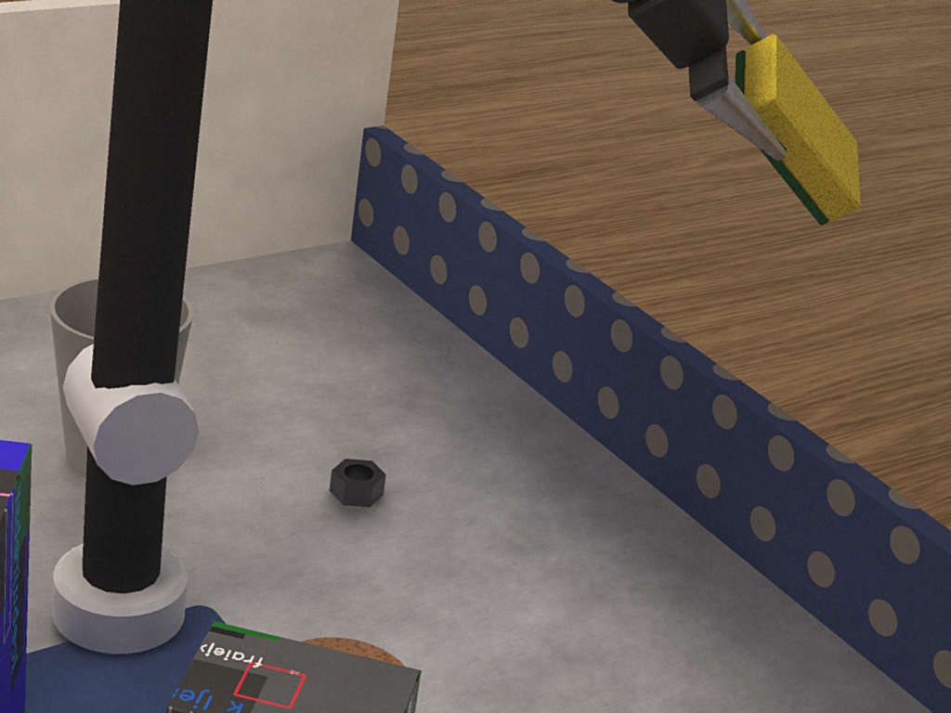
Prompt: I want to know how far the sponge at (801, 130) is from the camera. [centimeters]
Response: approx. 111.2 centimeters

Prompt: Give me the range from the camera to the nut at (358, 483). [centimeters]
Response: approx. 124.5 centimeters

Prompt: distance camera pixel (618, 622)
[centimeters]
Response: approx. 117.7 centimeters

